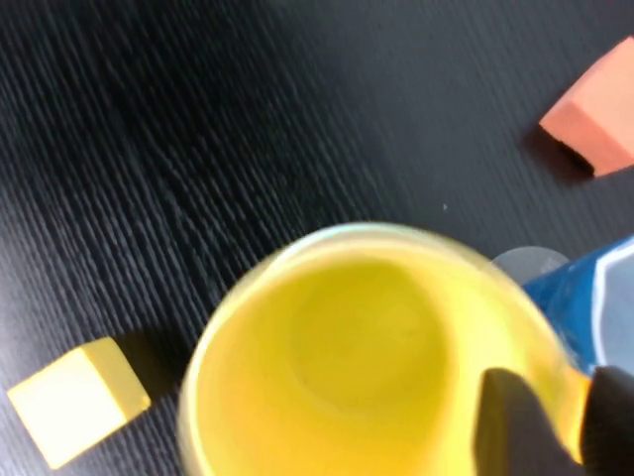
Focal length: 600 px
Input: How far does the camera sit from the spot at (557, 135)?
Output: Estimated at 11.2 inches.
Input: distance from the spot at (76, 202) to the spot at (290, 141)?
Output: It's about 4.3 inches.
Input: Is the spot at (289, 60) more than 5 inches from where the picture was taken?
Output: yes
